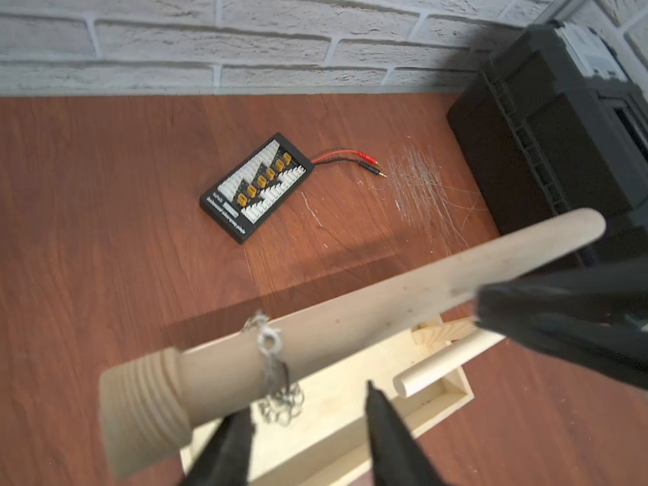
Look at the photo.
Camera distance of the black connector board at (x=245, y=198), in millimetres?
350
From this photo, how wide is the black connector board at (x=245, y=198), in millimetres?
67
